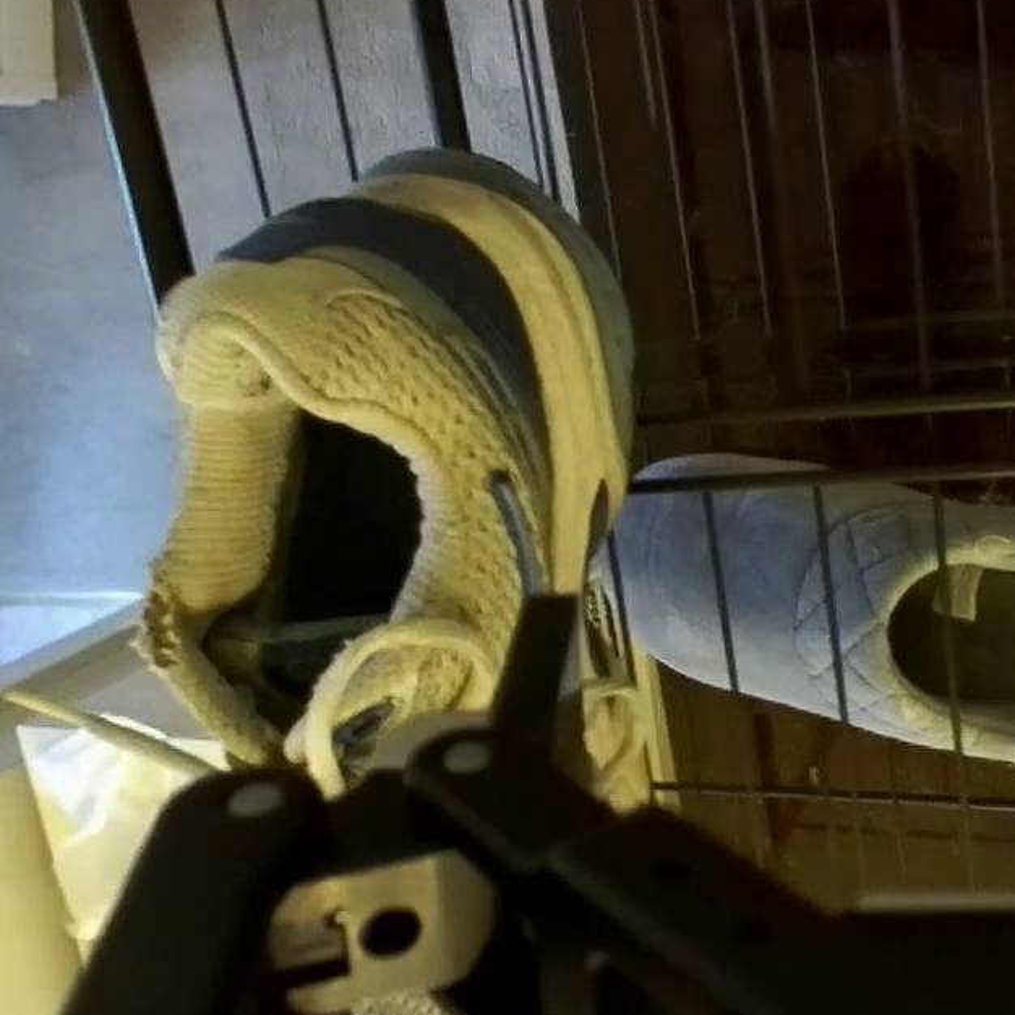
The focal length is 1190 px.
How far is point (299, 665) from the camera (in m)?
0.27
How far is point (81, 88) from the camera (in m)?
1.79
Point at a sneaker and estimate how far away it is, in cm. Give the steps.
Pixel: (843, 608)
Opposite edges: (899, 740), (934, 524)
Apparent span = sqrt((934 - 899)^2 + (740 - 524)^2) = 219 px
Actual span: about 7.8 cm
Distance = focal length * actual span / apparent span = 1190 * 7.8 / 219 = 42.4 cm
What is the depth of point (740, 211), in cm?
61.8
